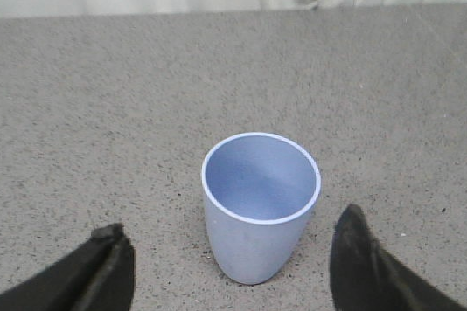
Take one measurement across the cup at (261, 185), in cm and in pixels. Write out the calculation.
Actual size ≈ 11.2 cm
Opposite edges: (256, 131), (270, 277)
Size in pixels = √((270 − 256)² + (277 − 131)²) = 147 px
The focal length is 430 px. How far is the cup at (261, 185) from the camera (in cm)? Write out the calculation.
Depth = focal length × actual size ÷ size in pixels = 430 × 11.2 ÷ 147 = 32.8 cm
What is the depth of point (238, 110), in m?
0.483
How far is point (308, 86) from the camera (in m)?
0.522
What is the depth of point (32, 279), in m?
0.081
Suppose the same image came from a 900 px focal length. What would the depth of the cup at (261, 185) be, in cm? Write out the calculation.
Depth = focal length × actual size ÷ size in pixels = 900 × 11.2 ÷ 147 = 68.6 cm
